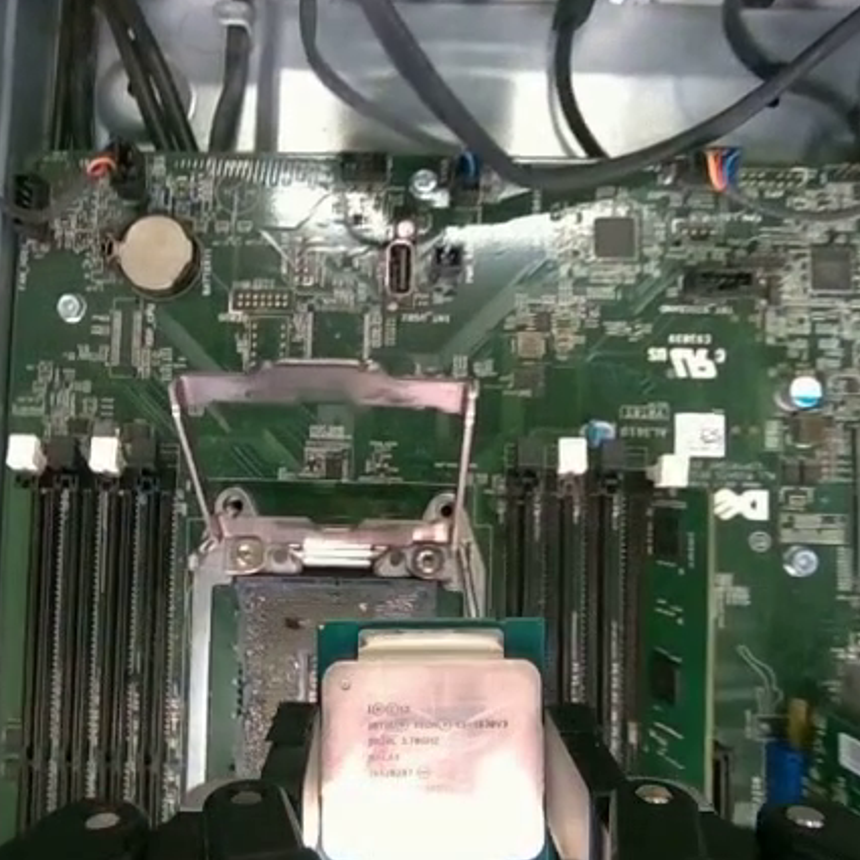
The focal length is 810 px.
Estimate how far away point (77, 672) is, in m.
0.207
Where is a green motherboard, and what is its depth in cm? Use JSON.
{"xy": [676, 355], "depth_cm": 21.3}
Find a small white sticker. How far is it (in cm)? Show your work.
Location: (699, 430)
Edges: (674, 436), (725, 436)
Span in the image = 725 − 674 = 51 px
True span ≈ 1.3 cm
Depth = focal length × true span ÷ span in the image = 810 × 1.3 ÷ 51 = 20.6 cm
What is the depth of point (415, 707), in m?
0.155
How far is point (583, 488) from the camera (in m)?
0.205
